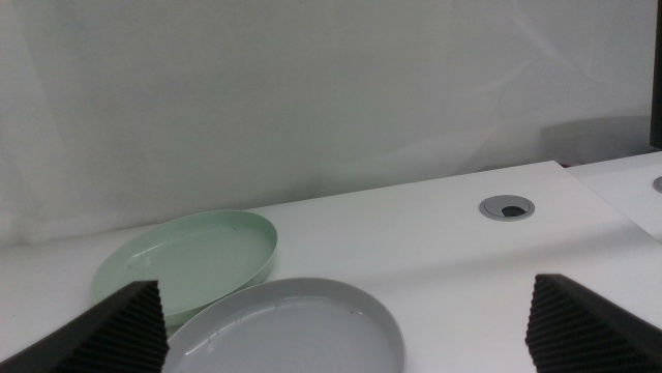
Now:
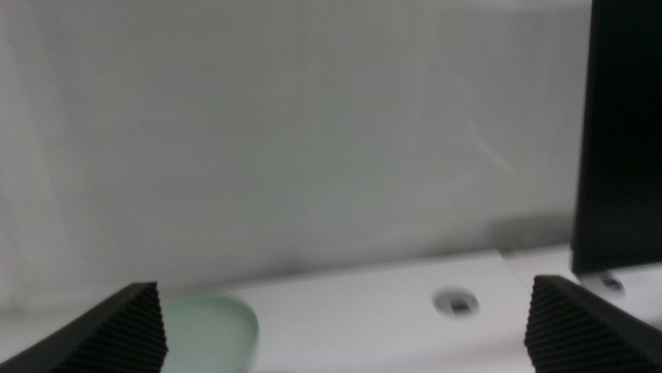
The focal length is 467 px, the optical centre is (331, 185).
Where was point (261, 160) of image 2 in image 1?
[273, 58]
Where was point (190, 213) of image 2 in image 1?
[199, 125]
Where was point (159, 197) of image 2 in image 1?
[164, 105]
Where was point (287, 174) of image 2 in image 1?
[304, 75]
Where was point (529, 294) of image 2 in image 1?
[597, 196]
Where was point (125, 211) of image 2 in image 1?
[128, 123]
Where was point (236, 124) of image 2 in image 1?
[243, 13]
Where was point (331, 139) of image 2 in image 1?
[352, 30]
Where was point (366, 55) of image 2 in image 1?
out of view
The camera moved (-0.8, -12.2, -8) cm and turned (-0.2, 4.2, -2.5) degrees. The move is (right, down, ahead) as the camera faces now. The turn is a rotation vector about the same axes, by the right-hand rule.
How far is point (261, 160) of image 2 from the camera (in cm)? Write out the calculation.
Same point in image 1: (273, 58)
Lens distortion: small
With the camera's turn undone = (273, 58) rotated by (0.2, -4.2, 2.5) degrees = (244, 52)
Parallax in y = 52 − 160 = -108 px
Pixels from centre = 52 − 185 = -133 px
Depth = (focal length × move down − pixels from centre × move ahead) ÷ parallax = (467 × (-12.2) − (-133) × (-8)) ÷ (-108) = (-5697.4 − 1064) ÷ (-108) = -6761.4 ÷ (-108) = 62.6 cm
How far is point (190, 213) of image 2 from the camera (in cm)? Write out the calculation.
Same point in image 1: (199, 125)
Lens distortion: small
With the camera's turn undone = (199, 125) rotated by (0.2, -4.2, 2.5) degrees = (164, 115)
Parallax in y = 115 − 213 = -98 px
Pixels from centre = 115 − 185 = -70 px
Depth = (focal length × move down − pixels from centre × move ahead) ÷ parallax = (467 × (-12.2) − (-70) × (-8)) ÷ (-98) = (-5697.4 − 560) ÷ (-98) = -6257.4 ÷ (-98) = 63.9 cm
